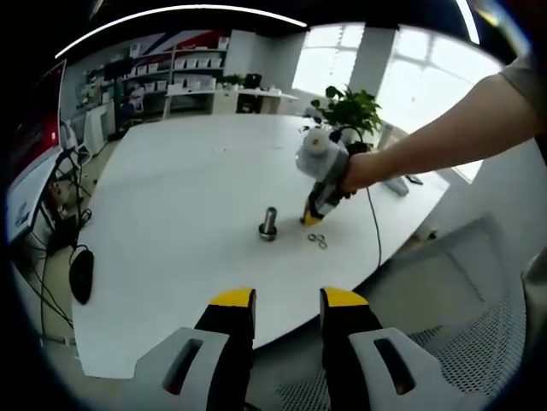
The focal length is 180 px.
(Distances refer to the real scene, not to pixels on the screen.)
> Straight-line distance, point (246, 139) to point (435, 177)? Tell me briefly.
It's about 157.7 cm.
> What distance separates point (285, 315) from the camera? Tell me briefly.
That's 24.4 cm.
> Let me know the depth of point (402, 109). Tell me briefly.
Roughly 189.8 cm.
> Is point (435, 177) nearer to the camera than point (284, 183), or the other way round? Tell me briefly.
Point (284, 183) is closer.
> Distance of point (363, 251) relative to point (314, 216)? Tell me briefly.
Looks like 14.9 cm.
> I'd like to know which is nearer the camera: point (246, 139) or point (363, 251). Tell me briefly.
I'd say point (363, 251).
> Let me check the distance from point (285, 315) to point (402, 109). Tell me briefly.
About 284.1 cm apart.
